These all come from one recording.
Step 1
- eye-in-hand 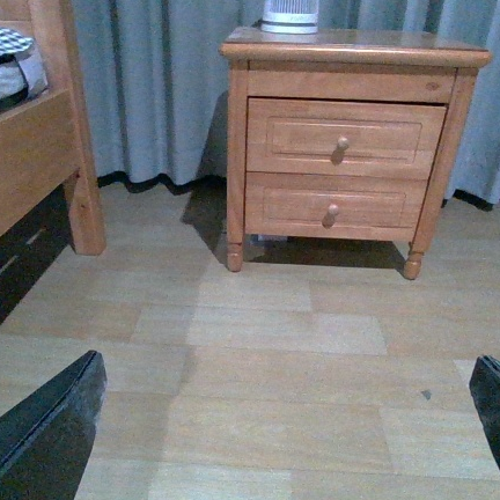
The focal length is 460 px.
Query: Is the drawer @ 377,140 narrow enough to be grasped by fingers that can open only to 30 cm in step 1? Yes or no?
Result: yes
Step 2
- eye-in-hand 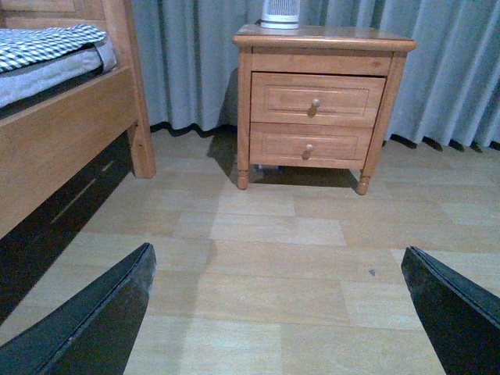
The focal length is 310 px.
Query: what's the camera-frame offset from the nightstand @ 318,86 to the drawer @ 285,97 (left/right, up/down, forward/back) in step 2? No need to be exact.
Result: left by 9 cm, down by 3 cm, forward by 2 cm
